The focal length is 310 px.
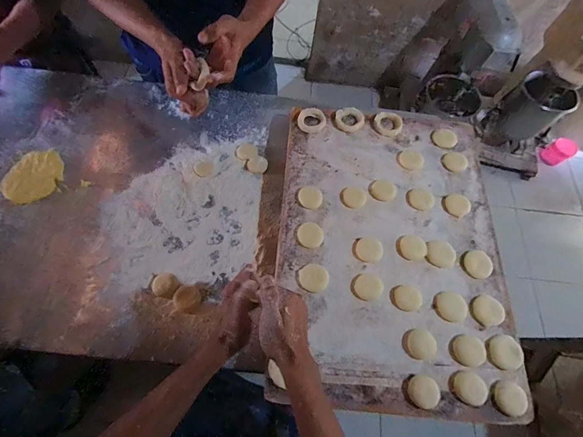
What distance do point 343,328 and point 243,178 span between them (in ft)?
1.21

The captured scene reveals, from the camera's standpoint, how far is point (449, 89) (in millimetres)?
1563

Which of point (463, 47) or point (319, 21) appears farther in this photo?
point (319, 21)

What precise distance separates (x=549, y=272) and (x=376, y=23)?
61.47 inches

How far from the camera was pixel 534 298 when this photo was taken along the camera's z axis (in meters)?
1.59

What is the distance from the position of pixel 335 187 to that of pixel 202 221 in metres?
0.28

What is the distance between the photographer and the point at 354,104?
1.96 metres

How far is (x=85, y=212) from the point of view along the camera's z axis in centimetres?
62.4

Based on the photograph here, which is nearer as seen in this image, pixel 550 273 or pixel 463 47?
pixel 463 47

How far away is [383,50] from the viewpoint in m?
1.75

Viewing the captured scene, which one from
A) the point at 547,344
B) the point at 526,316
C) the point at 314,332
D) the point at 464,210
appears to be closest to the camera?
the point at 314,332

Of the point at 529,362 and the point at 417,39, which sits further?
the point at 417,39

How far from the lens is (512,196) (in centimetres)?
183.4

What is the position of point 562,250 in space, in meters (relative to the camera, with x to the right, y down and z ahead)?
(1.427, 0.164, 1.705)

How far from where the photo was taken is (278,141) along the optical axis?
28.46 inches

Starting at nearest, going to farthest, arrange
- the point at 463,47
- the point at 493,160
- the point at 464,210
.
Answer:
the point at 464,210 → the point at 463,47 → the point at 493,160

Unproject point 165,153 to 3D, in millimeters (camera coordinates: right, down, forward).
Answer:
(-288, -149, 683)

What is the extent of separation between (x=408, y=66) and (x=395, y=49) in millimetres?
134

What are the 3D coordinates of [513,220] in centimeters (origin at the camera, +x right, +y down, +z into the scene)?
(126.2, 0.8, 181.7)

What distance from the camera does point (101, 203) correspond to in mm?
631

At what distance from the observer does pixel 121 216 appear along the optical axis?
0.62 meters

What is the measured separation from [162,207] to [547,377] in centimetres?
155.4

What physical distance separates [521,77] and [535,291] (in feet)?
3.60
